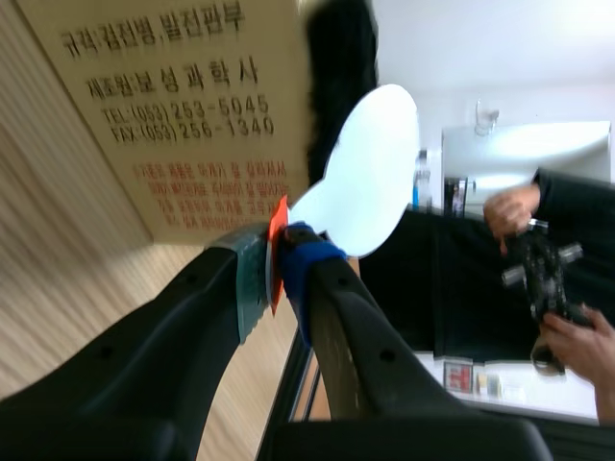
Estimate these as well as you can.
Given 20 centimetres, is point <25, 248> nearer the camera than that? Yes.
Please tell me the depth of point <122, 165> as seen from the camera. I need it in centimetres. 15.9
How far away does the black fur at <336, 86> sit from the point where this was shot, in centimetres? 11.3
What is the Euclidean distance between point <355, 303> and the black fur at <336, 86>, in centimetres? 6.8
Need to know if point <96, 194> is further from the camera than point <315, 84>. Yes.
